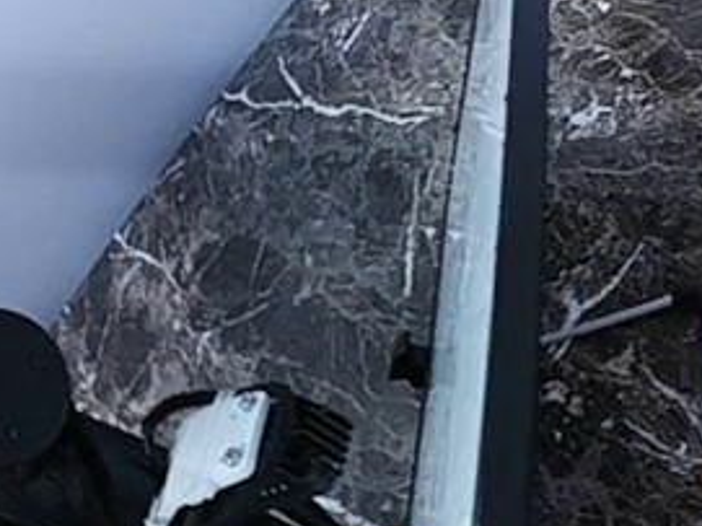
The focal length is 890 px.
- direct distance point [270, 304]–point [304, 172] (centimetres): 11
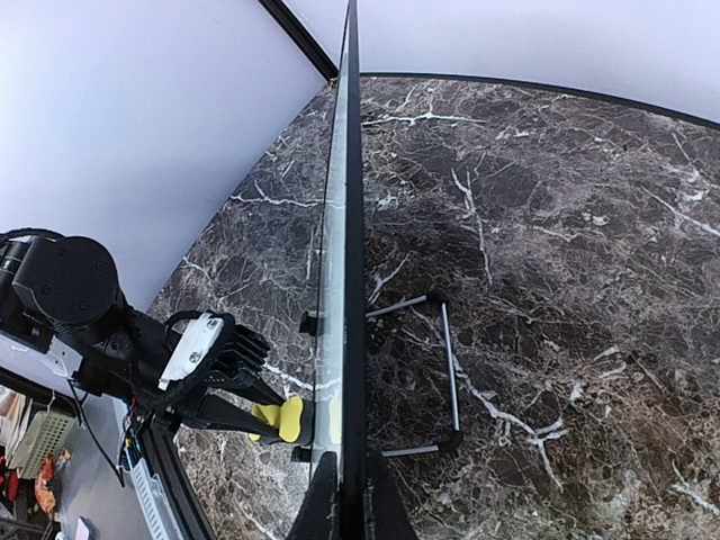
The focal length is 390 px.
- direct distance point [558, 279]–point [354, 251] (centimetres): 27
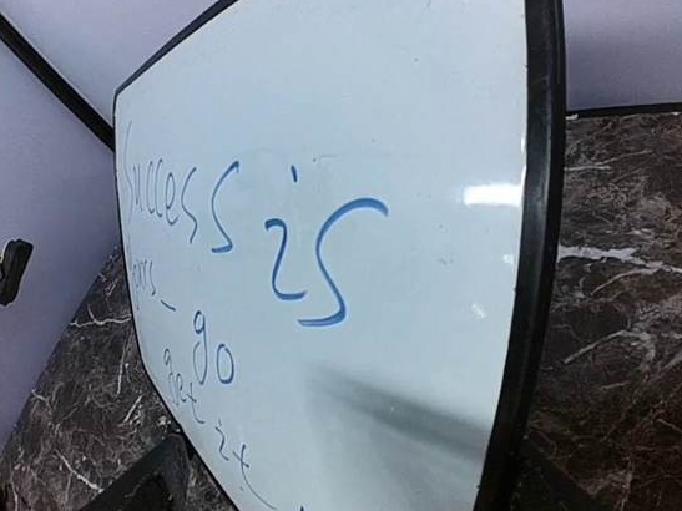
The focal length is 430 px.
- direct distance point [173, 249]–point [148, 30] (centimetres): 45
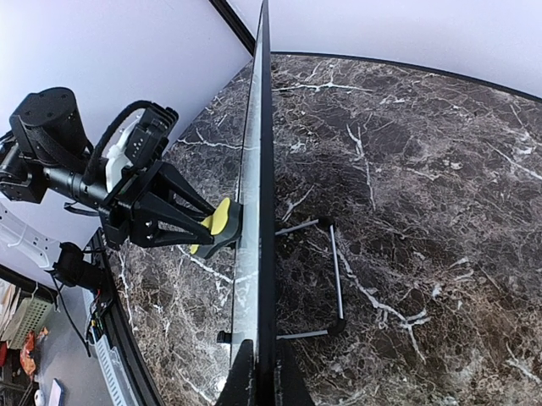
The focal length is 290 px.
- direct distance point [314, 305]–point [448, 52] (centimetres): 46
